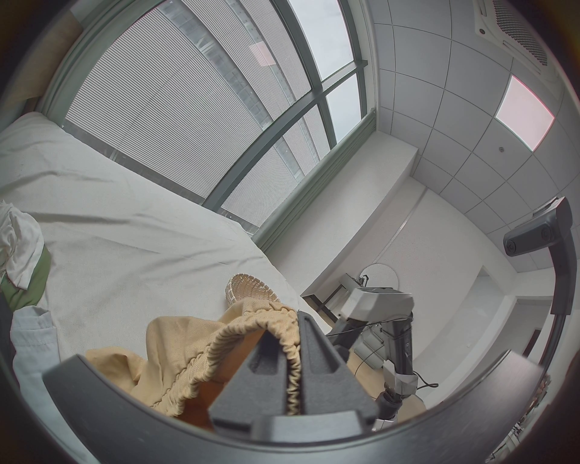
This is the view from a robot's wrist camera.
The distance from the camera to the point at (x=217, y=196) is 1.33 meters.
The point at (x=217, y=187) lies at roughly 1.35 meters from the camera.
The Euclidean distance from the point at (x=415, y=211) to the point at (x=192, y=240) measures 3.09 meters.
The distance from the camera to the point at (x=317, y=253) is 2.01 meters.
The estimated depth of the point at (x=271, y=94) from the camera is 1.10 meters.
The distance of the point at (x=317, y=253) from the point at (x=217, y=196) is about 1.36 meters.
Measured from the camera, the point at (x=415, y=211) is 2.25 meters away.
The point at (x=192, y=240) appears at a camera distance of 0.70 meters.
